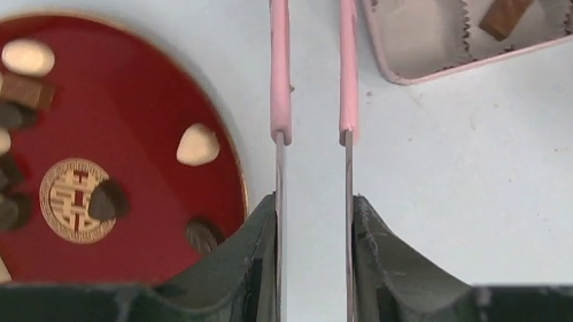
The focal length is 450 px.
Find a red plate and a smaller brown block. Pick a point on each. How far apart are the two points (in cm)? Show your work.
Red plate: at (125, 105), depth: about 35.4 cm
Smaller brown block: at (31, 93), depth: about 34.7 cm
Offset across the image: about 7.1 cm
Depth offset = 35.4 - 34.7 = 0.7 cm
Total distance = sqrt(offset across the image^2 + depth offset^2) = sqrt(7.1^2 + 0.7^2) = 7.1 cm
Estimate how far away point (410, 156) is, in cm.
34.0
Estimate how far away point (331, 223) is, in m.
0.353
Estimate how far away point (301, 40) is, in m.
0.338
